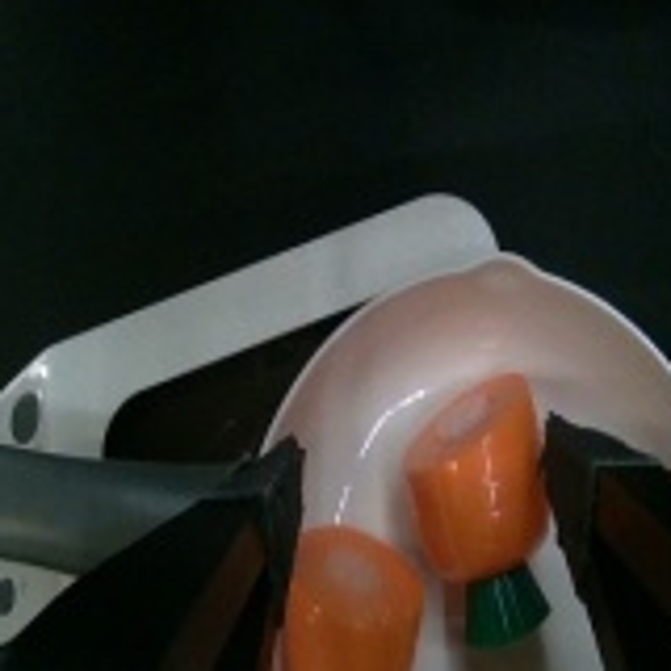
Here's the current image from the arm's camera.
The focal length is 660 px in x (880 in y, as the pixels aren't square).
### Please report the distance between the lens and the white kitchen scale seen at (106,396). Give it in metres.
0.208

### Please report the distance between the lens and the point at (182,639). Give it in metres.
0.079

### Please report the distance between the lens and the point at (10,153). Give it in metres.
0.275

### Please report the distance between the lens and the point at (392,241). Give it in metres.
0.205

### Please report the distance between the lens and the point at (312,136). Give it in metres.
0.254

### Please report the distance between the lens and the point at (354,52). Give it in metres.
0.263

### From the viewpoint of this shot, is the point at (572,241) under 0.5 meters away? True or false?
True.

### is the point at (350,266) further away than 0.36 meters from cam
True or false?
False.

